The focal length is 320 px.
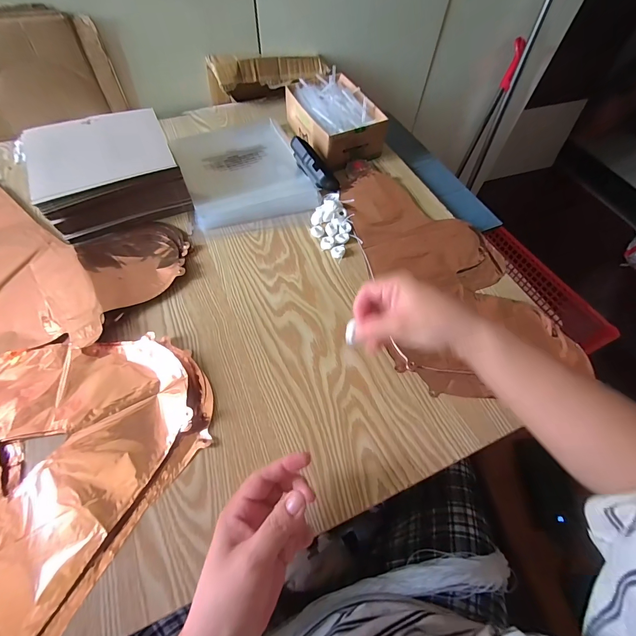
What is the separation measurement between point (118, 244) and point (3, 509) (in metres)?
0.349

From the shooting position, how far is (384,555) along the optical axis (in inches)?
19.19

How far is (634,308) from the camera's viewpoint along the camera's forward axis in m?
1.505

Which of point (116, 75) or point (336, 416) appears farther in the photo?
point (116, 75)

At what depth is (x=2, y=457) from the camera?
1.117ft

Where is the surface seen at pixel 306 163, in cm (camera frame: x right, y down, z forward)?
(-2.0, -26.3, 54.7)

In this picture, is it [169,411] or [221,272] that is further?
[221,272]

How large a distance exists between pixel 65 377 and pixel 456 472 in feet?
1.991

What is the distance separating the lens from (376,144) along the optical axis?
0.599m

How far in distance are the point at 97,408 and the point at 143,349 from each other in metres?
0.081

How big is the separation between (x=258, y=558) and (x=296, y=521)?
0.110 feet

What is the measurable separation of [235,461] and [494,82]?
128.2 cm

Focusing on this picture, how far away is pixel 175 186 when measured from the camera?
0.500 meters

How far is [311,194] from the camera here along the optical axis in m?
0.558

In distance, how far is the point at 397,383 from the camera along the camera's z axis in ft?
1.311

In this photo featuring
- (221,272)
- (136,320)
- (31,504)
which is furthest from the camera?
(221,272)

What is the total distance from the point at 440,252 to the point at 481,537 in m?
0.434

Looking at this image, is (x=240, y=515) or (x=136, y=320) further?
(x=136, y=320)

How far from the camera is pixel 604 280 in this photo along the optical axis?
62.87 inches

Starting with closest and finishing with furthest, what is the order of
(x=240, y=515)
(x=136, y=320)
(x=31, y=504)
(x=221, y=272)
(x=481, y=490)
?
(x=240, y=515) → (x=31, y=504) → (x=136, y=320) → (x=221, y=272) → (x=481, y=490)

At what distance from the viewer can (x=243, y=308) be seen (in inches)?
17.66

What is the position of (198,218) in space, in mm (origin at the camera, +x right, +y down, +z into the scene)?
(-196, -164, 525)

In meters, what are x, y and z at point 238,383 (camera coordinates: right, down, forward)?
(-0.097, 0.079, 0.394)
